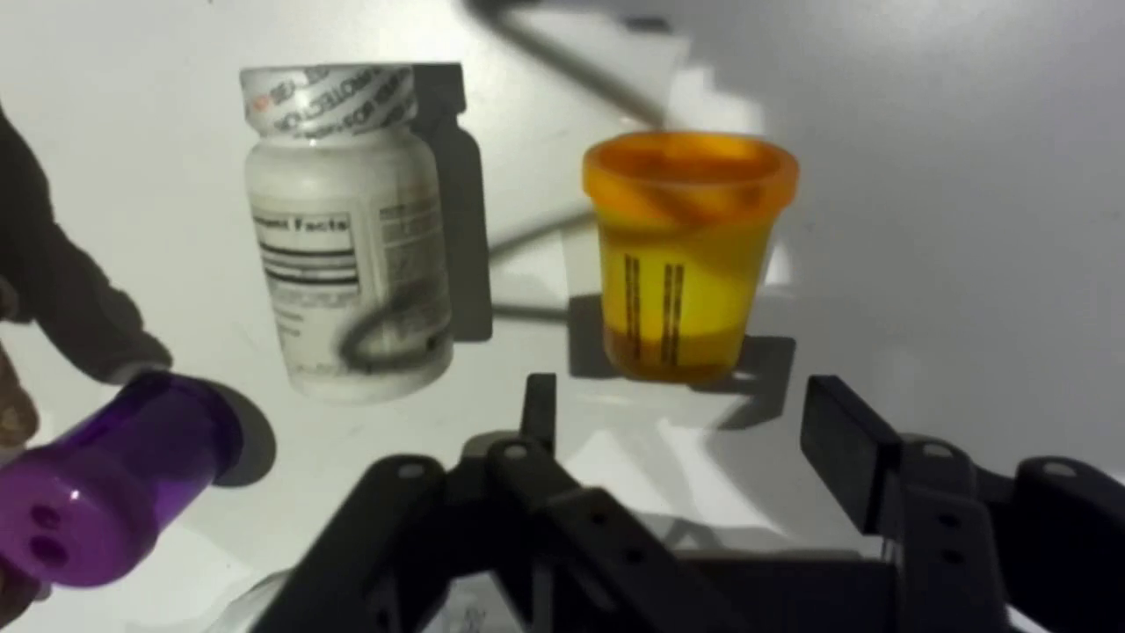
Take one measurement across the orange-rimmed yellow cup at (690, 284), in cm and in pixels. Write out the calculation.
Real size ≈ 6.6 cm
Endpoints: (690, 131), (690, 383)
Apparent size = 383 − 131 = 252 px
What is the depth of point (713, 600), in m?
0.08
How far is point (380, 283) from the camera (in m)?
0.15
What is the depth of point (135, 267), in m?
0.21
